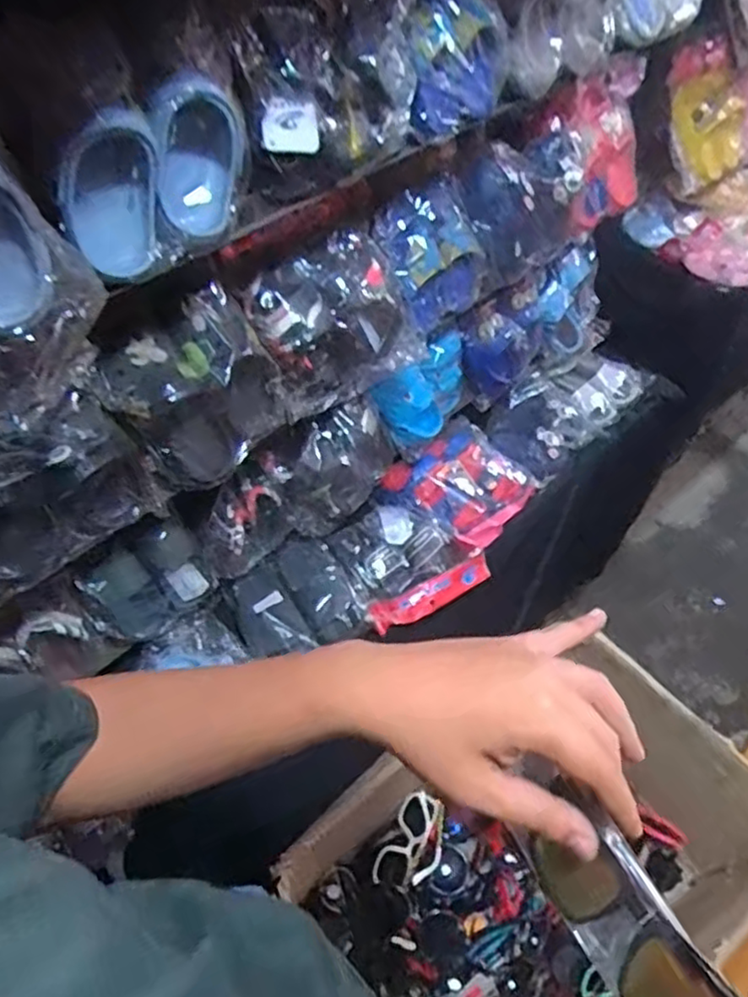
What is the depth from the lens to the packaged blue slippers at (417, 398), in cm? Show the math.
Opposite edges: (372, 402), (460, 338)
Real size across the line of sight ≈ 16.7 cm
Size in pixels = √((460 − 372)² + (402 − 338)²) = 109 px
Focal length ≈ 660 px
Distance = focal length × real size ÷ size in pixels = 660 × 16.7 ÷ 109 = 101.1 cm
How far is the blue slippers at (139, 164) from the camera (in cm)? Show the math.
Opposite edges: (61, 219), (245, 127)
Real size across the line of sight ≈ 15.8 cm
Size in pixels = √((245 − 61)² + (219 − 127)²) = 206 px
Distance = focal length × real size ÷ size in pixels = 660 × 15.8 ÷ 206 = 50.6 cm
